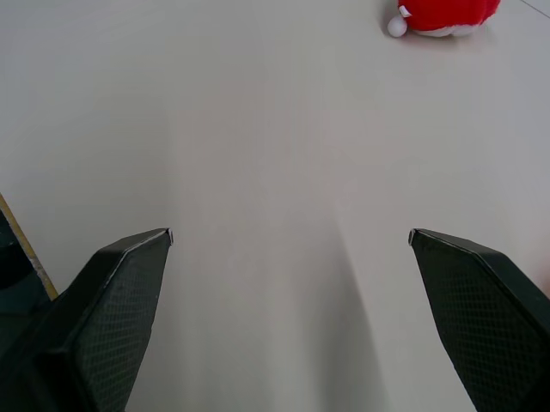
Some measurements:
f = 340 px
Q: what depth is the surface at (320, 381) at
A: About 11.3 centimetres from the camera.
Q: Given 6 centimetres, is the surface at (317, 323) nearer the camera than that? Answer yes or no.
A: no
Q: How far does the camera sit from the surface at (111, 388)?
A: Depth: 6.3 centimetres.
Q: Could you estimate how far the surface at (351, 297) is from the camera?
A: It's roughly 12.9 centimetres from the lens.
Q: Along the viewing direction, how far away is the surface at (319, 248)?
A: About 13.9 centimetres from the camera.
